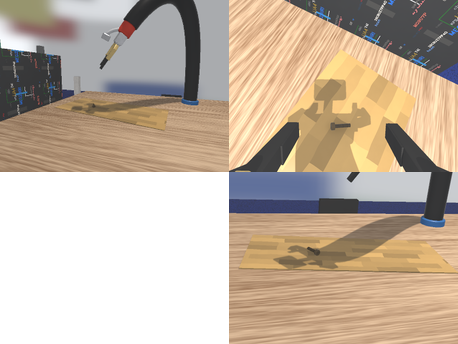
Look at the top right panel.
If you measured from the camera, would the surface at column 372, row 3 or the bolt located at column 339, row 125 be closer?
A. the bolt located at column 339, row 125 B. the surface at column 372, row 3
A. the bolt located at column 339, row 125
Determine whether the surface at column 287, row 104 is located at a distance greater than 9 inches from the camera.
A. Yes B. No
A. Yes
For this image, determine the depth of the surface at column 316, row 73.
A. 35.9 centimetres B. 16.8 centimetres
A. 35.9 centimetres
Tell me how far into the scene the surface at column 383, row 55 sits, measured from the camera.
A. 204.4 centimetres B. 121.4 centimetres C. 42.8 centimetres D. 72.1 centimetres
C. 42.8 centimetres
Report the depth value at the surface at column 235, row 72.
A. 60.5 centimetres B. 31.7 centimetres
B. 31.7 centimetres
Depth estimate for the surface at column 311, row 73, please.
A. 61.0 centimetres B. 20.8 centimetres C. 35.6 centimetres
C. 35.6 centimetres
